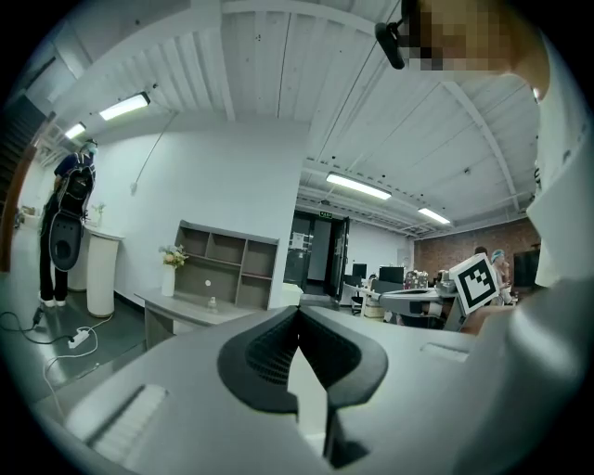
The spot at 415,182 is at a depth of 2.06 m.
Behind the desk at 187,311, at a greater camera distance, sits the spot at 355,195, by 2.28 m.
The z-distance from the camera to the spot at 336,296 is 3.36 m.
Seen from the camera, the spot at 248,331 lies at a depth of 0.07 m.
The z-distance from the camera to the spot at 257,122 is 1.40 m.
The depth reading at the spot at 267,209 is 1.25 m.
